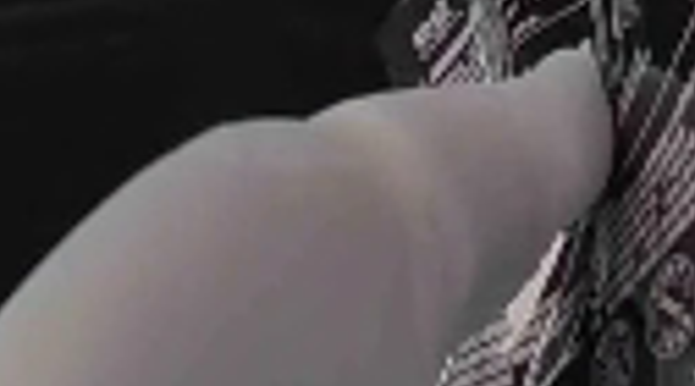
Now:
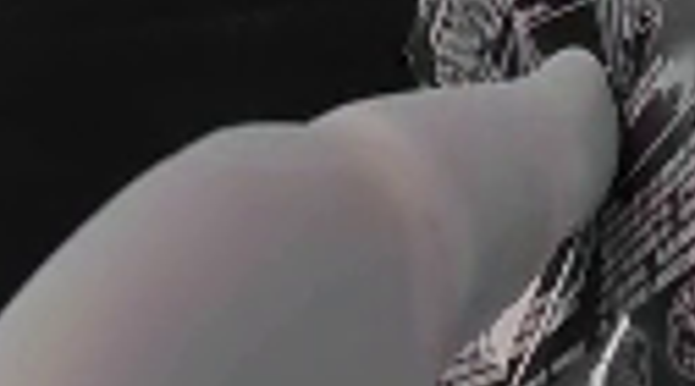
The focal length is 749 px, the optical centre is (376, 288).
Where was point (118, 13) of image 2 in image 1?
[48, 206]
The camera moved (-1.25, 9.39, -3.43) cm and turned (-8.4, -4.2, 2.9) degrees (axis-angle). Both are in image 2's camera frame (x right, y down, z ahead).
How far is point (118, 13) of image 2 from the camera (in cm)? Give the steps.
Match in image 1: (48, 206)
Lens distortion: too large to triangulate
Depth ≈ 90.9 cm
